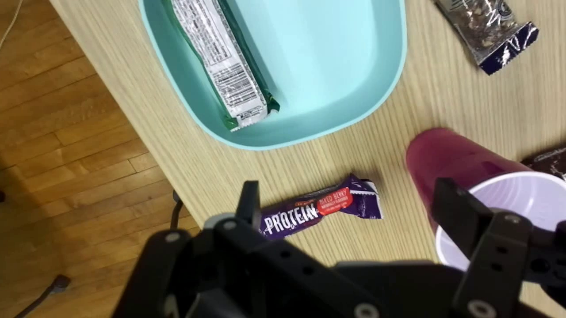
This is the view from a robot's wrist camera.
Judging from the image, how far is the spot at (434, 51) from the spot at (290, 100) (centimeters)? ~13cm
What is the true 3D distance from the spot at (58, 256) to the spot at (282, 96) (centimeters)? ~150cm
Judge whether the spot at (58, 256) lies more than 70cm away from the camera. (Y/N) Y
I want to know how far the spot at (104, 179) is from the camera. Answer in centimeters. ~119cm
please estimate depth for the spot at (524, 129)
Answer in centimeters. ~31cm
